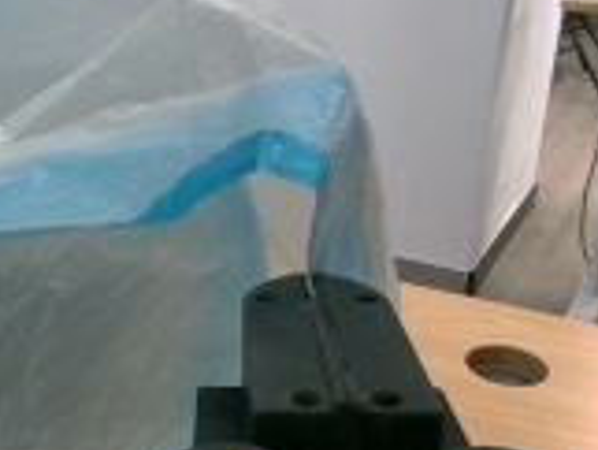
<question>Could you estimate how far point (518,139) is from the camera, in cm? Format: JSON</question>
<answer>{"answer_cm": 217.0}</answer>
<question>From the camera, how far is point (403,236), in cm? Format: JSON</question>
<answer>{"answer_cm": 203.9}</answer>
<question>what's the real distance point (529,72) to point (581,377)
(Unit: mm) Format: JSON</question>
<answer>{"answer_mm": 1715}</answer>
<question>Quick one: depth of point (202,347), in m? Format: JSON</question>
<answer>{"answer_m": 0.144}</answer>
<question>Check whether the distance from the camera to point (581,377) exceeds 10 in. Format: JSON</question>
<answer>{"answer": true}</answer>
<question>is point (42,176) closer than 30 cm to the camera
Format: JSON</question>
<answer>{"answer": true}</answer>
